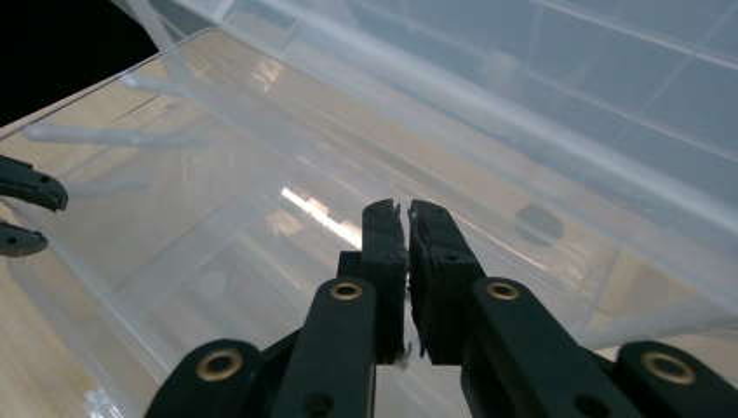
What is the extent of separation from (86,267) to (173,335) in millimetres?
113

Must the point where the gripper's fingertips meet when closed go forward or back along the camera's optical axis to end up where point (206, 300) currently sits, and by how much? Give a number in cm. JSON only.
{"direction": "forward", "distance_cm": 21.1}

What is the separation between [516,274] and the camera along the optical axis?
13.74 inches

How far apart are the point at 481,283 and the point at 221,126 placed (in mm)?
439

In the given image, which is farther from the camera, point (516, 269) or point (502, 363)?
point (516, 269)

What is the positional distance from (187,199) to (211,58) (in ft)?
0.83

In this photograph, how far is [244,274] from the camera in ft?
1.11

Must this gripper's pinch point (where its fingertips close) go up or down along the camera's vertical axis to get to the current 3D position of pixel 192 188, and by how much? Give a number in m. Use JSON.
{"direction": "up", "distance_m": 0.027}

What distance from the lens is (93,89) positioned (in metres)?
0.48

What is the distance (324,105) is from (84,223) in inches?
11.30

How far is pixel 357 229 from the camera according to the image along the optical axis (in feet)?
1.22

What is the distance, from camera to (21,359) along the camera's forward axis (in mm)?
290

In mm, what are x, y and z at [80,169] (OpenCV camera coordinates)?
(-309, -42, 404)

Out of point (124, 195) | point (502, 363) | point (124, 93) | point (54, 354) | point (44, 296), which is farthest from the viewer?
point (124, 93)

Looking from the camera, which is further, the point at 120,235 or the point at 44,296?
the point at 120,235

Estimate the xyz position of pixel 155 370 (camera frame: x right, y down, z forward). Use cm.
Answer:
(-16.4, 12.4, 28.9)

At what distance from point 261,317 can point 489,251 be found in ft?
0.71

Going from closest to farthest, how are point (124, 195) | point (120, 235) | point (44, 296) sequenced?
1. point (44, 296)
2. point (120, 235)
3. point (124, 195)

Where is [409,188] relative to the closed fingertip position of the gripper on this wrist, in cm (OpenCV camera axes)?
(3.5, -2.7, 29.1)

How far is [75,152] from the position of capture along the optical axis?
418mm

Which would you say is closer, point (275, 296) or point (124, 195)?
point (275, 296)

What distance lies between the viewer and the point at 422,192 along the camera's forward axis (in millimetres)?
402

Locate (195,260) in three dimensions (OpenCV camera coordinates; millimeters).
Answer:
(-158, 47, 345)

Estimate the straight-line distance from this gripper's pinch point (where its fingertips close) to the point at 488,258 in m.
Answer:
0.27

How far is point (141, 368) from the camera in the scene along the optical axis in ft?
0.95

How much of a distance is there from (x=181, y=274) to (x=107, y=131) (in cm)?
22.8

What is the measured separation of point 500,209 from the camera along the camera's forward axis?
0.39 metres
